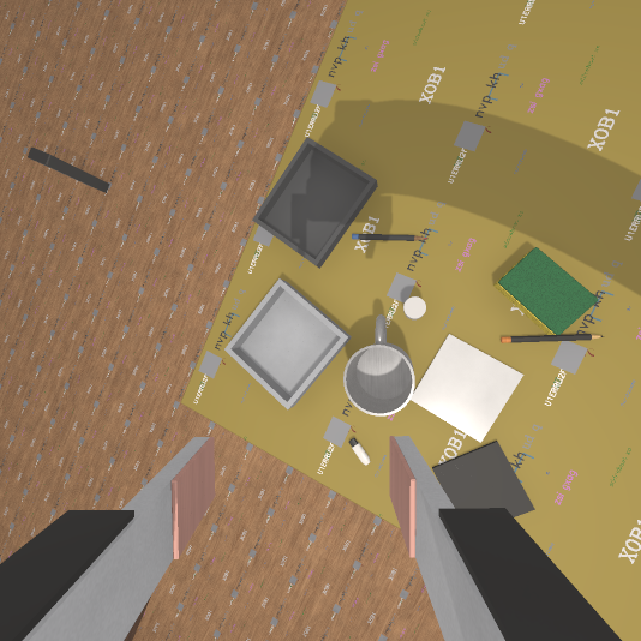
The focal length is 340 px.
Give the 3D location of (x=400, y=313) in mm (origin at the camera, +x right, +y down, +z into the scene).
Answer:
(113, -9, 480)

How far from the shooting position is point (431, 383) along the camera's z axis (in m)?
0.46

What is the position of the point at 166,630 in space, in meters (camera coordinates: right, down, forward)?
(-0.681, 1.380, 1.543)

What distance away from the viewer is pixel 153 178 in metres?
1.65

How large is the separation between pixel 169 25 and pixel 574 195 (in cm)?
202.5

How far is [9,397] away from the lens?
181.9 cm

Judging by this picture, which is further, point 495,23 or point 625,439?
point 495,23

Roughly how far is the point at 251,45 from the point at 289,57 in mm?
201

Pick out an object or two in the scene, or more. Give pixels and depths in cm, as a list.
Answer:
- cylinder (414, 307): 43.2 cm
- tile (466, 387): 45.1 cm
- mug (379, 376): 48.0 cm
- plug (359, 451): 47.9 cm
- tray (287, 343): 51.7 cm
- pen (385, 237): 48.1 cm

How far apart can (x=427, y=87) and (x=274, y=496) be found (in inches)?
57.92

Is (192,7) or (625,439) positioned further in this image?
(192,7)

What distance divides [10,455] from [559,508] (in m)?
2.38

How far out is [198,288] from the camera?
5.133ft

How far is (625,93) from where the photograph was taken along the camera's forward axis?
1.382 feet

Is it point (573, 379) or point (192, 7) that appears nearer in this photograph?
point (573, 379)

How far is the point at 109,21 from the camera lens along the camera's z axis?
1.74 meters

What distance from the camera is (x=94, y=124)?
1745 millimetres

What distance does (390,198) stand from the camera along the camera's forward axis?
1.605ft
